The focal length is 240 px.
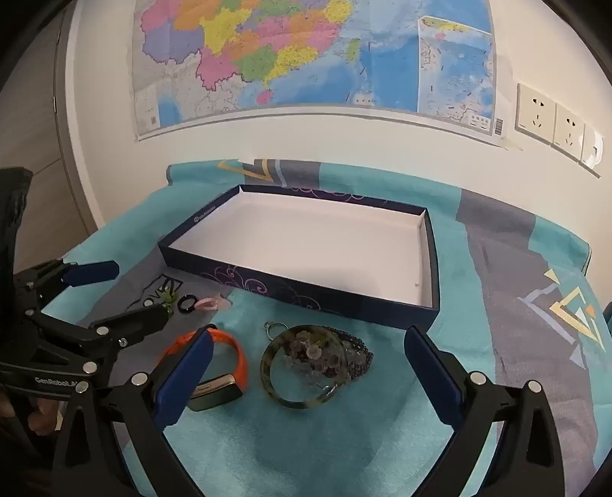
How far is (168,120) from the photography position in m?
0.487

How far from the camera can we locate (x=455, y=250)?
26.1 cm

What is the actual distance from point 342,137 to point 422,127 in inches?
5.52

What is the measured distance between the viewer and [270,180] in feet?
1.510

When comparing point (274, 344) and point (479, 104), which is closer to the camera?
point (274, 344)

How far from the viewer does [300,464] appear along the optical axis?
0.316 feet

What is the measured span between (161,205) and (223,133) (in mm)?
206

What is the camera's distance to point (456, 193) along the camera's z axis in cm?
33.2

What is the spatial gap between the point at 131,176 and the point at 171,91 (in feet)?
1.372

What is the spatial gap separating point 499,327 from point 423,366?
161 millimetres

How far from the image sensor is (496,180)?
297 mm

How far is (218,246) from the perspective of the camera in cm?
28.3

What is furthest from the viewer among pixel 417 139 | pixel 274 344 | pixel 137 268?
pixel 417 139

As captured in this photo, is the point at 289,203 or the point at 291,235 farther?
the point at 289,203

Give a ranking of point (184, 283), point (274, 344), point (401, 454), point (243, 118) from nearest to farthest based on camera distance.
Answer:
1. point (401, 454)
2. point (274, 344)
3. point (184, 283)
4. point (243, 118)

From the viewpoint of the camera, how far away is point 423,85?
275 millimetres

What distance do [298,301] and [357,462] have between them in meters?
0.138

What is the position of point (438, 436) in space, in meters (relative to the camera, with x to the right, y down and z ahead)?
(0.088, 0.122, 0.099)

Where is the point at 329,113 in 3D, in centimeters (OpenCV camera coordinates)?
(4.0, -23.7, 36.5)

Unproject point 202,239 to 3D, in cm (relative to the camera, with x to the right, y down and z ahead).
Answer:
(-13.9, -1.4, 29.6)

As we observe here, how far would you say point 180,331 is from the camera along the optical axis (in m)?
0.180

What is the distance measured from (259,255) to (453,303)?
0.213 metres

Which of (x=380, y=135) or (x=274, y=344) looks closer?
(x=274, y=344)
